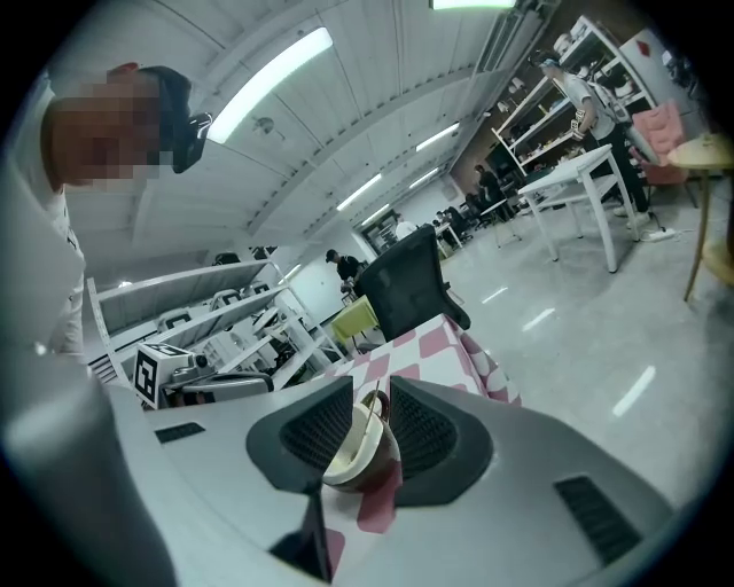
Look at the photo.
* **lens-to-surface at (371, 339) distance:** 2.93 m
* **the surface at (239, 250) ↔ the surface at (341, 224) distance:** 2.78 m
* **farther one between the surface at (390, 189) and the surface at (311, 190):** the surface at (390, 189)
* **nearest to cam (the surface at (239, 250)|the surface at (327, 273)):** the surface at (239, 250)
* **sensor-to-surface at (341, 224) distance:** 4.51 m
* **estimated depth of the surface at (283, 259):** 4.56 m
